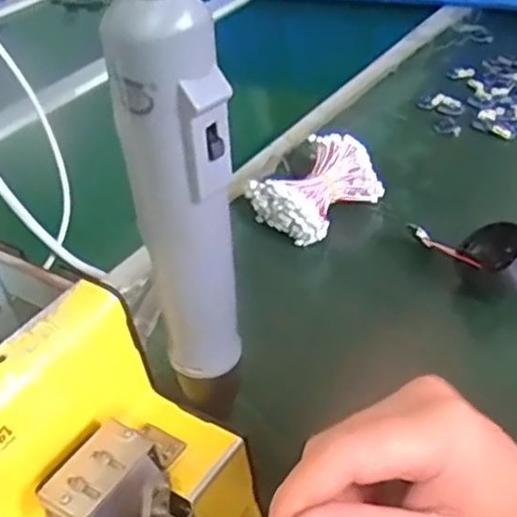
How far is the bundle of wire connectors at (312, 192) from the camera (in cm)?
57.1
